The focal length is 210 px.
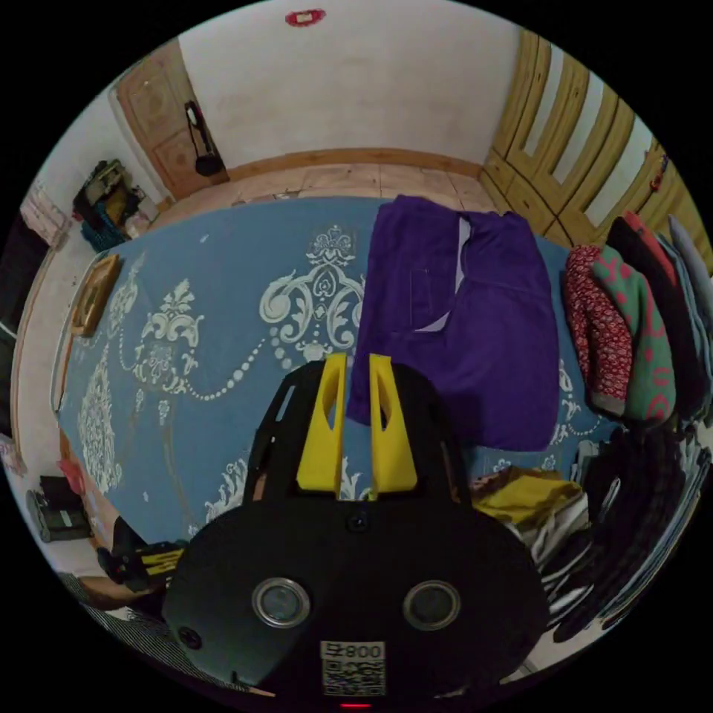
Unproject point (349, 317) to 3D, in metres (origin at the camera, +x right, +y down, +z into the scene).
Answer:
(-0.015, -0.077, 0.347)

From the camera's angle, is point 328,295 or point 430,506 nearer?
point 430,506

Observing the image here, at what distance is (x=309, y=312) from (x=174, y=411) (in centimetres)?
33.4

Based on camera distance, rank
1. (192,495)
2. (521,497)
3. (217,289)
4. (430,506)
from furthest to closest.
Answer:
1. (217,289)
2. (192,495)
3. (521,497)
4. (430,506)

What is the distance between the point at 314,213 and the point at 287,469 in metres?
0.537

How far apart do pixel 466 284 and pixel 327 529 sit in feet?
1.149

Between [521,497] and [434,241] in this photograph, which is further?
[434,241]

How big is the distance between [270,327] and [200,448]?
9.99 inches

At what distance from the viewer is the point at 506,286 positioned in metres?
0.281

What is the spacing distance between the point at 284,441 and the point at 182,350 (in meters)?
0.436

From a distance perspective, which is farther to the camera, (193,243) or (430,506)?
(193,243)

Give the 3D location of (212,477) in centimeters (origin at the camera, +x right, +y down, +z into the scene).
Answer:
(-24.7, 19.4, 26.9)

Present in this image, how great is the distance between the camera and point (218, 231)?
41.9cm

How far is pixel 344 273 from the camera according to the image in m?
0.369

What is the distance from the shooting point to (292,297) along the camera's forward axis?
35.8 cm

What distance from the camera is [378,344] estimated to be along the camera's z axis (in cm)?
28.3

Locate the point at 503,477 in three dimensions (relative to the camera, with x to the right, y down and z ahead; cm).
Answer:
(20.4, 16.1, 22.1)

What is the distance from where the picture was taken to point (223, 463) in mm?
276

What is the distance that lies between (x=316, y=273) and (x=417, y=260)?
7.40 inches

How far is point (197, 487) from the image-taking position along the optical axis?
26.1 centimetres

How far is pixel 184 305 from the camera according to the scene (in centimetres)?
36.7

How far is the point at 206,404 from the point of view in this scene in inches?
12.11

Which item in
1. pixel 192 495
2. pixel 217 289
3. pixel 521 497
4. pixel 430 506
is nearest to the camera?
pixel 430 506
